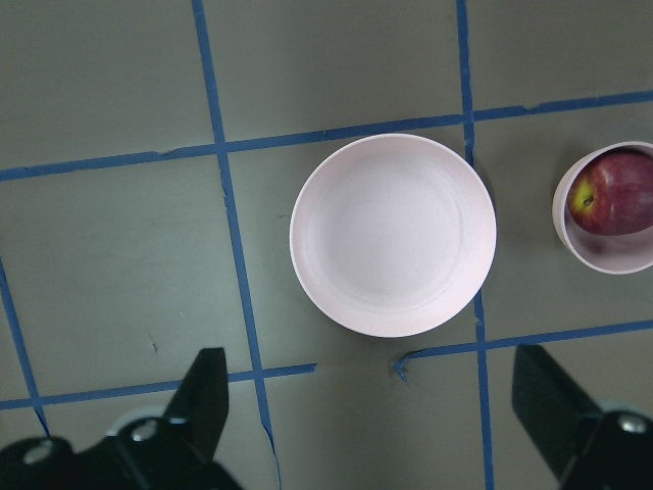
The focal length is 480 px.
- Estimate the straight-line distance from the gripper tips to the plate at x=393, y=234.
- approx 12.9 in
